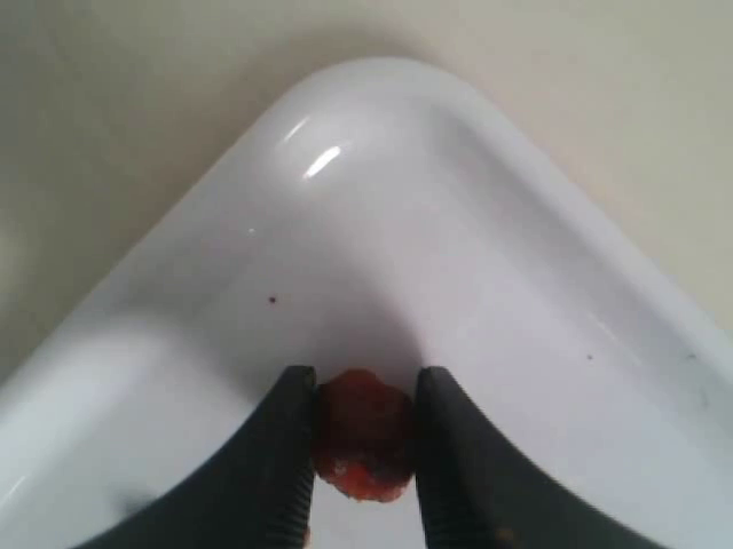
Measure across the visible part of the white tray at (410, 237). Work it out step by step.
True size ≈ 13.0 cm
Opposite edges: (81, 304), (693, 304)
Size in the image = 693 − 81 = 612 px
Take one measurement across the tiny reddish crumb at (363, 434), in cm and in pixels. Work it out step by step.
True size ≈ 2.5 cm
Opposite edges: (363, 370), (363, 499)
Size in the image = 499 − 370 = 129 px
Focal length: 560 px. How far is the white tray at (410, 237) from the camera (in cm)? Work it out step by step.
Depth = focal length × true size / size in the image = 560 × 13.0 / 612 = 11.9 cm
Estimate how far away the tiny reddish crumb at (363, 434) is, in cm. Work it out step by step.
Depth = focal length × true size / size in the image = 560 × 2.5 / 129 = 10.9 cm
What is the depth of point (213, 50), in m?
0.127
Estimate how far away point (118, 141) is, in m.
0.130
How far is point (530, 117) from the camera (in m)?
0.122
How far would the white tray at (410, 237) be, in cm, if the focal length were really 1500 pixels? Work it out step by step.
Depth = focal length × true size / size in the image = 1500 × 13.0 / 612 = 31.9 cm
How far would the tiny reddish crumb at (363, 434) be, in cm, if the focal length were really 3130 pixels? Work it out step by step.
Depth = focal length × true size / size in the image = 3130 × 2.5 / 129 = 60.7 cm
